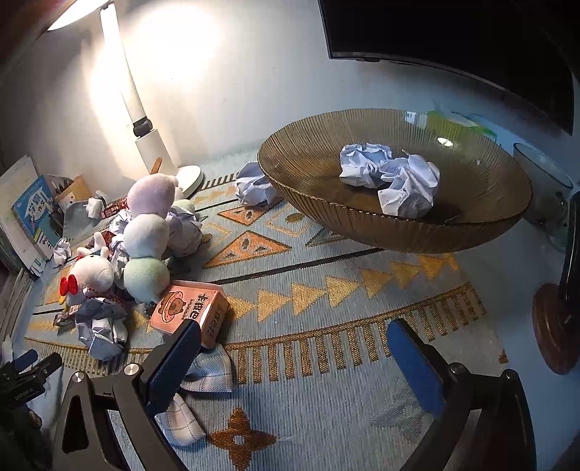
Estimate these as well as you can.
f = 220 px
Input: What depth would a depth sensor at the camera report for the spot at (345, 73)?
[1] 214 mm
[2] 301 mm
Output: [2] 301 mm
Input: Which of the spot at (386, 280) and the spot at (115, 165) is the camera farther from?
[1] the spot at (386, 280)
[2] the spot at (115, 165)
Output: [2] the spot at (115, 165)
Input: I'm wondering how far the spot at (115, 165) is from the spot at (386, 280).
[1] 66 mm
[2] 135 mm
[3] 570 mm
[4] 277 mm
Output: [3] 570 mm
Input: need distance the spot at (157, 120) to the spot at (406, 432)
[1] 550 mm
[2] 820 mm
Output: [1] 550 mm
